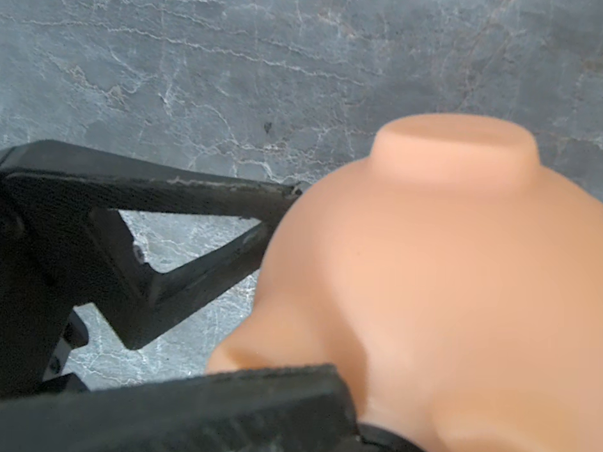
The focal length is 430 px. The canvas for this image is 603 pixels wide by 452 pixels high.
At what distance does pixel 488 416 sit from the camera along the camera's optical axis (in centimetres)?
6.5

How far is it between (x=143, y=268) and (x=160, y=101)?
0.294 ft

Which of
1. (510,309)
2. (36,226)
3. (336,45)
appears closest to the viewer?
(510,309)

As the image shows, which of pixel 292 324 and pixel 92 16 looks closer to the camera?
pixel 292 324

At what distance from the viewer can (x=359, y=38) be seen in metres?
0.178

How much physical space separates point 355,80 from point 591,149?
9.6 centimetres

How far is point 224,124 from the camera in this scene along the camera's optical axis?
206 mm

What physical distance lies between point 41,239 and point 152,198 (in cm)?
3.4

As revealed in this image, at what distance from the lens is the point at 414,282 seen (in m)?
0.076

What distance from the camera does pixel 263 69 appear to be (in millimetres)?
196

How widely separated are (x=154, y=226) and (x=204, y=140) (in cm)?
4.8

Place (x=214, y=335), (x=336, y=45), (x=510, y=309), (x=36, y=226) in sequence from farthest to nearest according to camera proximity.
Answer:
(x=214, y=335) → (x=336, y=45) → (x=36, y=226) → (x=510, y=309)

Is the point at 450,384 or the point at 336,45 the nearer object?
the point at 450,384

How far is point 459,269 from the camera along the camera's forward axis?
7.4 centimetres

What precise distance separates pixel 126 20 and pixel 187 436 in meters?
0.203

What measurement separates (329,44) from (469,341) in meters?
0.146

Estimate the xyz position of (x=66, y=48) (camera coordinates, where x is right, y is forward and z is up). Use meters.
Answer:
(-0.110, 0.237, 0.080)

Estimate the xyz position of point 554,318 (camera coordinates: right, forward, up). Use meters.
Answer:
(0.045, 0.068, -0.015)

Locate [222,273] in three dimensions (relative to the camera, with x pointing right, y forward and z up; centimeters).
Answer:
(-2.4, 14.8, -1.5)

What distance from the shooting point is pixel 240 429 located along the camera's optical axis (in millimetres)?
73

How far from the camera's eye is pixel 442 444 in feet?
0.229

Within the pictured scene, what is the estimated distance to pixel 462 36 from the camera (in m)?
0.162
